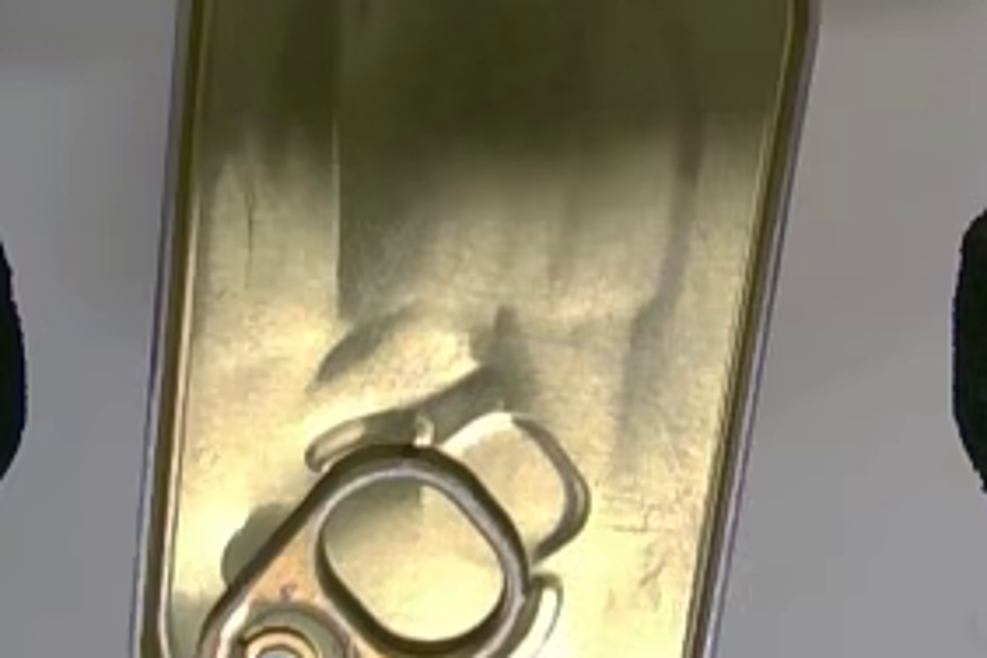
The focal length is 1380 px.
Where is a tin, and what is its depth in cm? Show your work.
Pixel: (484, 61)
Edges: (160, 273), (763, 333)
Apparent size = sqrt((763 - 160)^2 + (333 - 273)^2) = 606 px
Physical size ≈ 5.7 cm
Distance from the camera = focal length * physical size / apparent size = 1380 * 5.7 / 606 = 13.0 cm
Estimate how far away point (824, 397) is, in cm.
18.2
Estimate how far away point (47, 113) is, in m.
0.169
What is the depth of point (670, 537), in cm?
13.5
